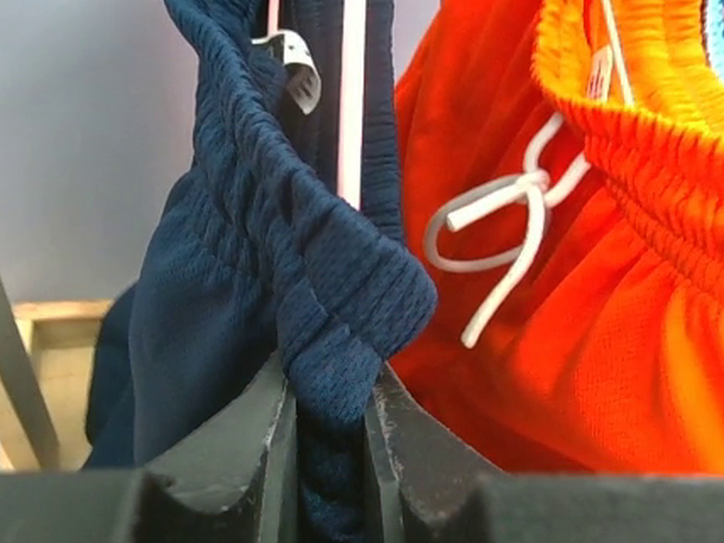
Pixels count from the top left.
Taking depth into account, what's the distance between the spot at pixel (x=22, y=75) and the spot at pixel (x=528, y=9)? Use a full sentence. Measured in 3D, the distance from the spot at pixel (x=22, y=75) to the spot at pixel (x=528, y=9) is 11.1 inches.
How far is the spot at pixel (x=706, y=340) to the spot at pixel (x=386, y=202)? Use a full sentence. The segment joining the spot at pixel (x=706, y=340) and the spot at pixel (x=386, y=202) has a length of 4.4 inches.
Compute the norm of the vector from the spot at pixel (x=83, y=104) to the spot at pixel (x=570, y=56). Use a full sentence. The Euclidean distance from the spot at pixel (x=83, y=104) to the spot at pixel (x=570, y=56) measures 12.0 inches.
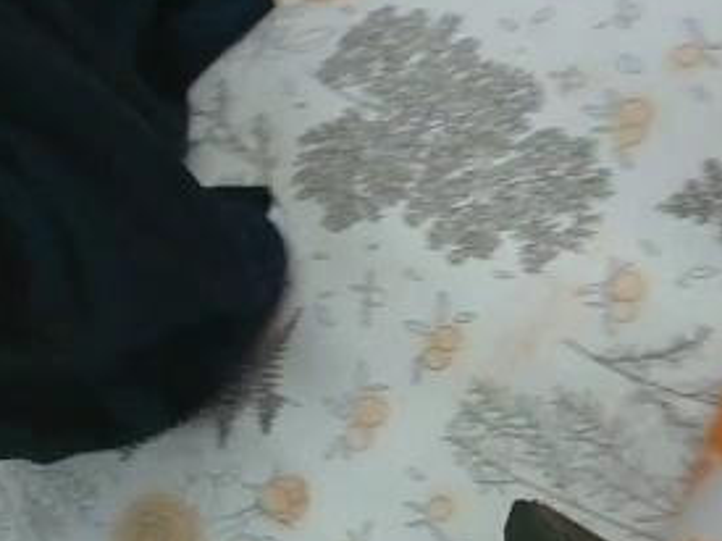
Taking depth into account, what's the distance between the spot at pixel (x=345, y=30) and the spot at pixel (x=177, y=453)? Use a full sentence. Measured in 3D, the distance from the spot at pixel (x=345, y=30) to the spot at pixel (x=177, y=453) is 7.0 inches.
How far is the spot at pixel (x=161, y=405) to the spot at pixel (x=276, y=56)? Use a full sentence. The segment joining the spot at pixel (x=161, y=405) and the spot at pixel (x=276, y=56) has a length of 6.1 inches.
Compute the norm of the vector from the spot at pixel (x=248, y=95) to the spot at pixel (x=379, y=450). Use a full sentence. The Euclidean distance from the spot at pixel (x=248, y=95) to the spot at pixel (x=379, y=450) measures 6.3 inches.
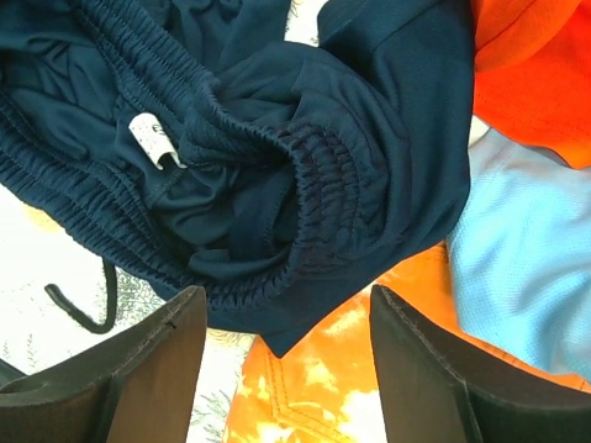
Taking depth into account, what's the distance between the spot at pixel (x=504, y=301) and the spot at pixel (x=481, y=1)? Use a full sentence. Measured in 3D, the distance from the spot at pixel (x=504, y=301) to the spot at pixel (x=481, y=1) is 5.6 inches.
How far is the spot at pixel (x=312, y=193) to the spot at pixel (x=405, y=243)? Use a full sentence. The segment joining the spot at pixel (x=312, y=193) and the spot at pixel (x=405, y=243) has a length of 3.5 inches.
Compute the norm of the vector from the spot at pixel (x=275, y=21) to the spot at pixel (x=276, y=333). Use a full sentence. The Euclidean distance from the spot at pixel (x=275, y=21) to the spot at pixel (x=276, y=333) measures 7.4 inches.
